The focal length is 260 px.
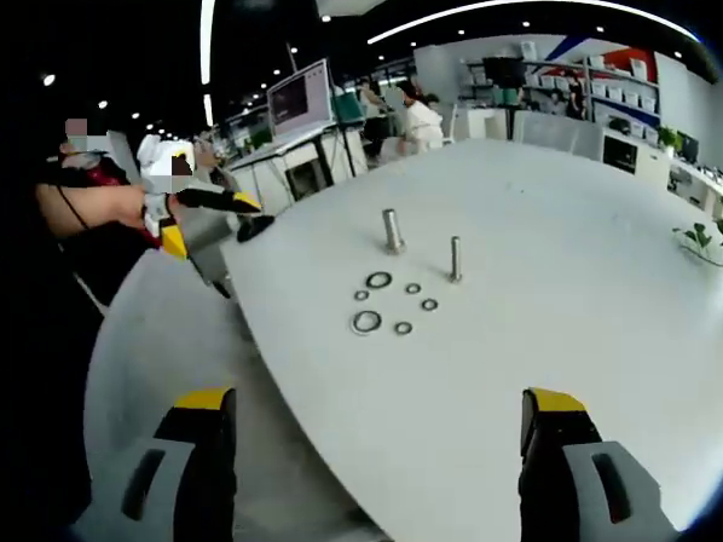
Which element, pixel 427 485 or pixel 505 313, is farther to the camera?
pixel 505 313

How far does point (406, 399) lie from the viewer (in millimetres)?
199

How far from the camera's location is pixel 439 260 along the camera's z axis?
0.34 metres

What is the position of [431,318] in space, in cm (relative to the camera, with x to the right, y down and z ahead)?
(7.4, 5.1, 26.5)

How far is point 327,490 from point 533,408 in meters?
0.18

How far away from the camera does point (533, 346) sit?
20.0 cm

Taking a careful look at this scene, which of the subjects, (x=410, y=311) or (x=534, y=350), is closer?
(x=534, y=350)

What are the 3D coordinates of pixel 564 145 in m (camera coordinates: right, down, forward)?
(1.199, -0.768, 1.040)

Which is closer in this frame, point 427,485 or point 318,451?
point 427,485

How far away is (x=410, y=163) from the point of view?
0.78m

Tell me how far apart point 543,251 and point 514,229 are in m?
0.07

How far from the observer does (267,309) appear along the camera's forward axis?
1.150 ft

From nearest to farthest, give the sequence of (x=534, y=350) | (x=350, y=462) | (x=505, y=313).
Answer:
(x=350, y=462) < (x=534, y=350) < (x=505, y=313)

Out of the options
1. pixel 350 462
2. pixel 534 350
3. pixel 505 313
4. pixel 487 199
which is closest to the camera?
pixel 350 462

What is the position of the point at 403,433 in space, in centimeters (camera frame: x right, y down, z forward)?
(3.3, 13.0, 17.5)

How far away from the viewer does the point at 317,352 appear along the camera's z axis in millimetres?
267

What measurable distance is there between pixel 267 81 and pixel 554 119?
4.24m

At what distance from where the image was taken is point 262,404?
23.3 cm

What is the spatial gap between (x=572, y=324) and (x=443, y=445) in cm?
18.4

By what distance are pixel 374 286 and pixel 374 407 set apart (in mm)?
164

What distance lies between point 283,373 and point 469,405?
0.621 feet

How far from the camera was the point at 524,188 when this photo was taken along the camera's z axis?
1.564 ft

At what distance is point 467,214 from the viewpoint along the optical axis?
0.42 m
